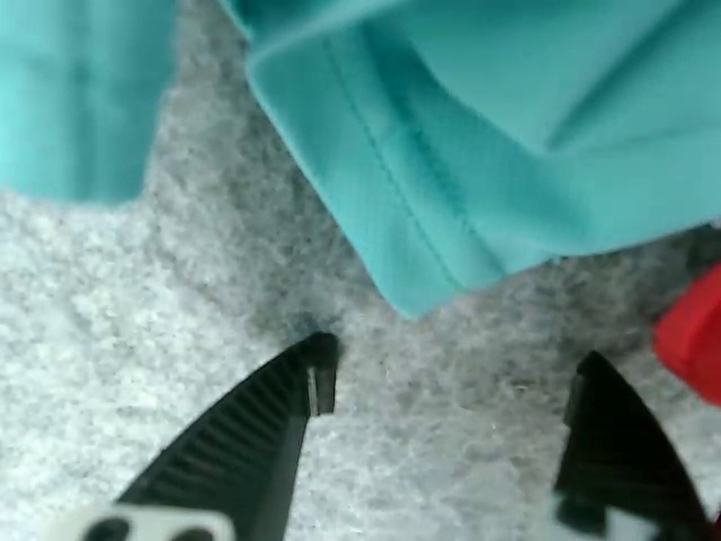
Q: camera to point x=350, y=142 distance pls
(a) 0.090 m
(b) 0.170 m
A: (a)
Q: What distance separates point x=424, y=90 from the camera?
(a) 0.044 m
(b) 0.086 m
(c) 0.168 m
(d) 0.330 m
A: (b)
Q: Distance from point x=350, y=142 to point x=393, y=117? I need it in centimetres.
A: 0.9 cm
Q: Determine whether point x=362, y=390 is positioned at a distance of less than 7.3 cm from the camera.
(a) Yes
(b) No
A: (b)
